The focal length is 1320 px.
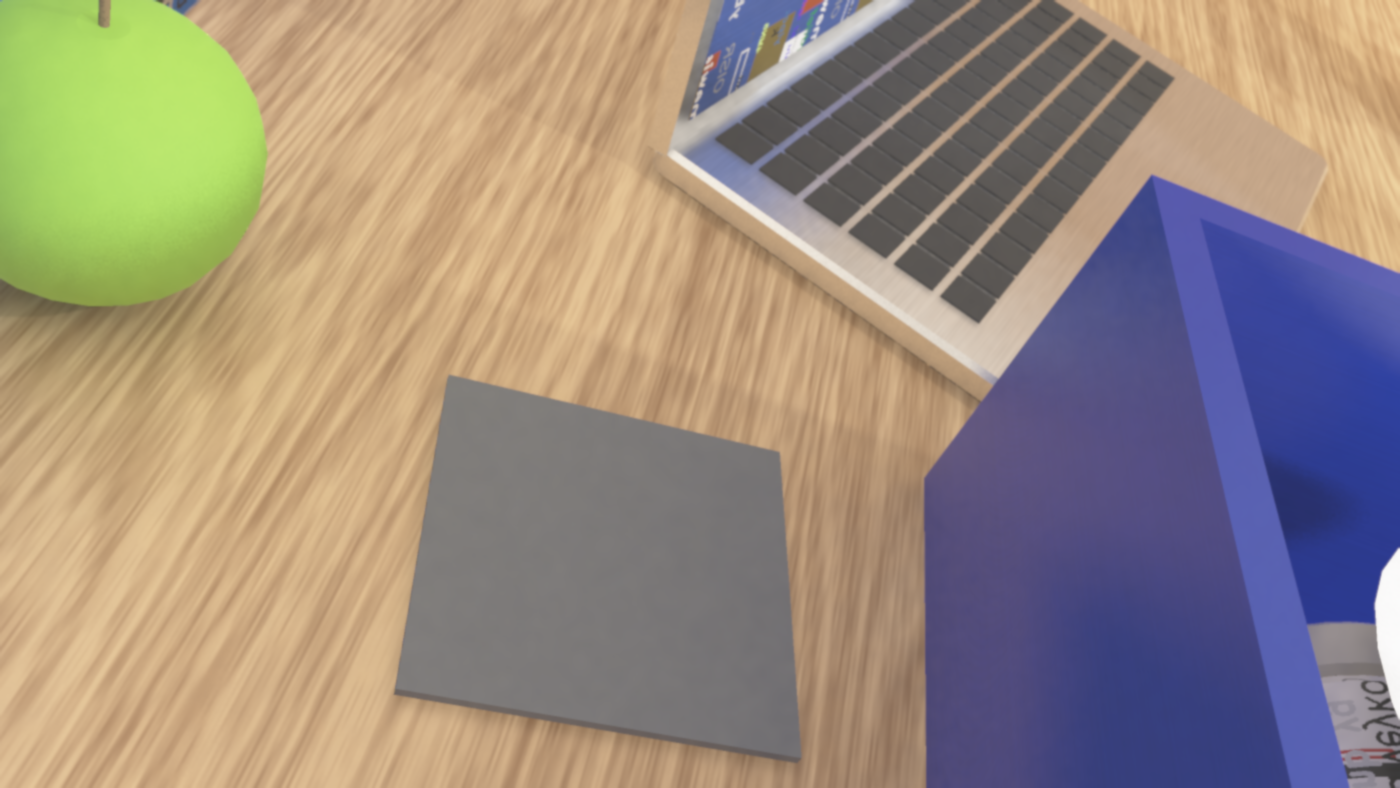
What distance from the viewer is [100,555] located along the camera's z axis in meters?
0.289

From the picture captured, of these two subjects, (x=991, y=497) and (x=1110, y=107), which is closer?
(x=991, y=497)

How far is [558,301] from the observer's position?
0.394 metres

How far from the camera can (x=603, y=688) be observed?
30.7 cm

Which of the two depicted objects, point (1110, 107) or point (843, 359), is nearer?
point (843, 359)

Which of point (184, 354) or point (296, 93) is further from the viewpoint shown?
point (296, 93)

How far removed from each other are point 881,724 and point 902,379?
13.0 cm

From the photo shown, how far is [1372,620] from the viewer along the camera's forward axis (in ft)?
1.319

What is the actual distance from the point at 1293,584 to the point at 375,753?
185mm

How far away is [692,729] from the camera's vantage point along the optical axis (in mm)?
308

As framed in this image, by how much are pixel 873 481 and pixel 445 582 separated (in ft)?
0.450

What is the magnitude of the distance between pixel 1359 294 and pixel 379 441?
0.803 ft

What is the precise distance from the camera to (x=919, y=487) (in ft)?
1.296

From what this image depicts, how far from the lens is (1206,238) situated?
0.314 metres

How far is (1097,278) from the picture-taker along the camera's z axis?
12.87 inches

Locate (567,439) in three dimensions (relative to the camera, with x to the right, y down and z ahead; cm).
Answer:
(-3.6, 1.2, 35.5)

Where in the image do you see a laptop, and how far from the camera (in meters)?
(949, 154), 0.506 meters

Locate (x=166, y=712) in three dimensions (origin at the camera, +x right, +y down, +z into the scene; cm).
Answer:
(-10.9, 6.5, 27.1)
